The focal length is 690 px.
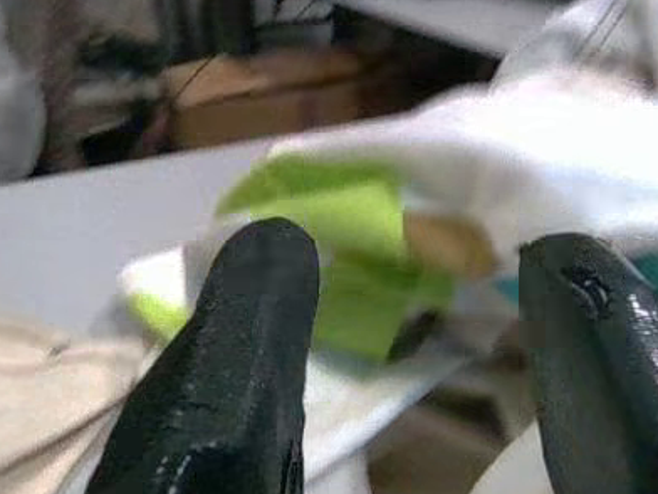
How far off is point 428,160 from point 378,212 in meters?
0.025

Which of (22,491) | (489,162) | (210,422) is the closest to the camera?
(210,422)

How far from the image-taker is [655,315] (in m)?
0.071

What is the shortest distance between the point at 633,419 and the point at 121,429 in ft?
0.156

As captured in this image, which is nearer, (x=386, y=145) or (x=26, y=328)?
(x=386, y=145)

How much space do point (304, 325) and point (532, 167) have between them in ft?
0.367

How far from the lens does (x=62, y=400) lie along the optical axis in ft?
1.104

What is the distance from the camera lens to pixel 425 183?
216 millimetres

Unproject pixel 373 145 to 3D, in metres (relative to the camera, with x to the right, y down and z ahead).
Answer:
(0.015, -0.034, 0.229)

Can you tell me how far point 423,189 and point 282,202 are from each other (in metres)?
0.060

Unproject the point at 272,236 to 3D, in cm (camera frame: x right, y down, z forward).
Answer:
(-0.8, -0.2, 9.5)

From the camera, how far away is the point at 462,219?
0.681 feet

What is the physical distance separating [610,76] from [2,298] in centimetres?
37.9

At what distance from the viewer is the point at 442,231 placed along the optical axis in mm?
214

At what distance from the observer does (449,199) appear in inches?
8.25

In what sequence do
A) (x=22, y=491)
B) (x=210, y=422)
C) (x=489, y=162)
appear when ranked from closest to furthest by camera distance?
(x=210, y=422)
(x=489, y=162)
(x=22, y=491)

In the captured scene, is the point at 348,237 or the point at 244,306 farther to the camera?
the point at 348,237

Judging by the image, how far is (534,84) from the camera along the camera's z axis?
1.060 ft

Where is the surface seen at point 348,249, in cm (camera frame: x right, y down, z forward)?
(0.7, 0.1, 24.3)

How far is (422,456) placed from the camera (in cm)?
25.6

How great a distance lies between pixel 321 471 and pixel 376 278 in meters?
0.069

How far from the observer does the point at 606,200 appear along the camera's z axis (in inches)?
6.43
